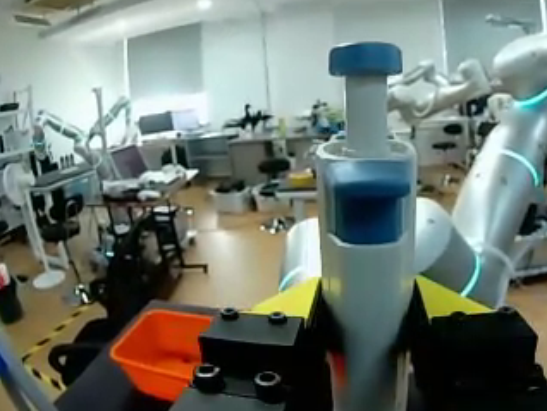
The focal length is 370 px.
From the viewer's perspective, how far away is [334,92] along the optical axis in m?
4.944

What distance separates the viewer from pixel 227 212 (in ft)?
13.084

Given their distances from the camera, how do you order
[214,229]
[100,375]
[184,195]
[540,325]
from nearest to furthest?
[100,375], [540,325], [214,229], [184,195]

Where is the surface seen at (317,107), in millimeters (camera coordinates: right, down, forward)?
(495, -1131, 4106)

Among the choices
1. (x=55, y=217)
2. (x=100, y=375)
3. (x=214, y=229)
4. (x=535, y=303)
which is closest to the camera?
(x=100, y=375)

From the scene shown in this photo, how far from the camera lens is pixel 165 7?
4.123 meters

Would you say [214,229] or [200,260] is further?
[214,229]

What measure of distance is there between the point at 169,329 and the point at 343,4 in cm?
505.9

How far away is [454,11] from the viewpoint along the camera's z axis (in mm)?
4129

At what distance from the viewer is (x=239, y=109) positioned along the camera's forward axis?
5456mm

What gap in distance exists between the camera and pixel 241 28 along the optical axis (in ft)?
16.632

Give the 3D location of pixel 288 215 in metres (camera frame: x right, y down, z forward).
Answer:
(0.145, 0.104, 3.679)

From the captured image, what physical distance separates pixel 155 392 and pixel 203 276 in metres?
2.121

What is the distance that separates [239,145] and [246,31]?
2.065 meters

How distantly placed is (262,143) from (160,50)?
116.46 inches

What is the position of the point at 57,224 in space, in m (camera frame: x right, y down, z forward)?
(-1.586, 0.203, 2.326)

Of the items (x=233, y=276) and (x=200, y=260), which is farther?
(x=200, y=260)

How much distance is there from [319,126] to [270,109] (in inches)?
57.24

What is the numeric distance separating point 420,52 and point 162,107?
13.792 feet

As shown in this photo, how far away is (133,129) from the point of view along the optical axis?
328.9 centimetres

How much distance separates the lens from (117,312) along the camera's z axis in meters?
1.126

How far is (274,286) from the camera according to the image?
237.3 cm

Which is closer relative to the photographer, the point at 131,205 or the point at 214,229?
the point at 131,205
